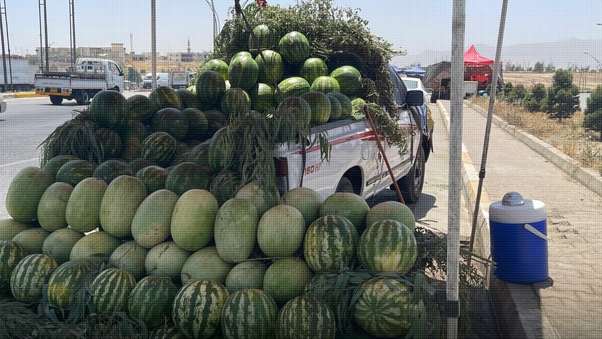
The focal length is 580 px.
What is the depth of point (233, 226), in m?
3.135
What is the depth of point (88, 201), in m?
3.555
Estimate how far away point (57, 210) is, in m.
3.650
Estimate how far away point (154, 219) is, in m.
3.338
